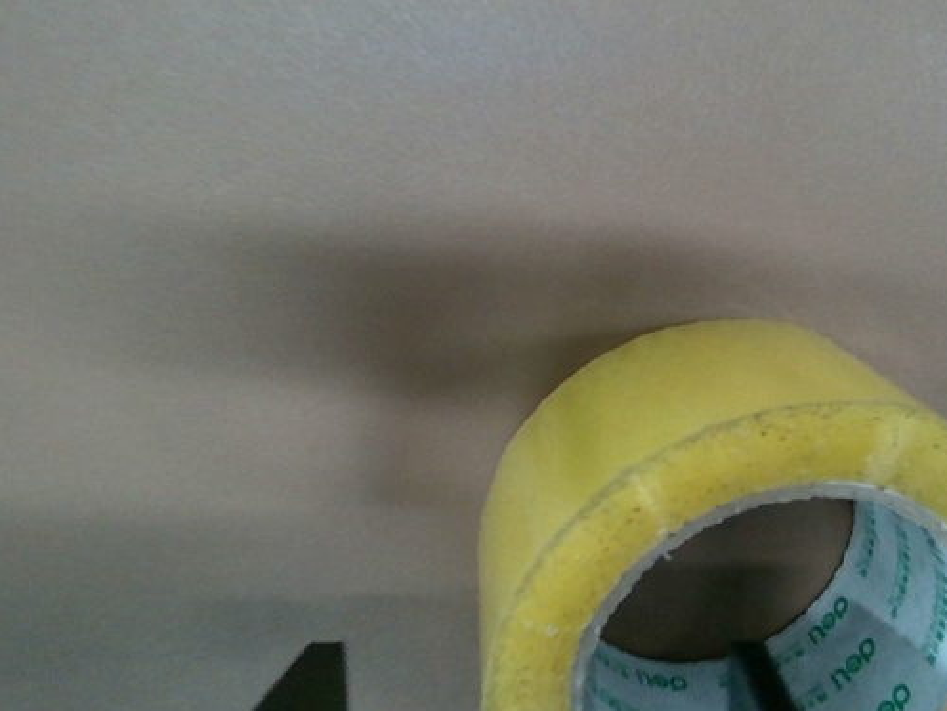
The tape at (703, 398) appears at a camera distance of 12cm.
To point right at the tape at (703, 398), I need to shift 3cm right and 6cm up.
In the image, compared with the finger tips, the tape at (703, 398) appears higher.
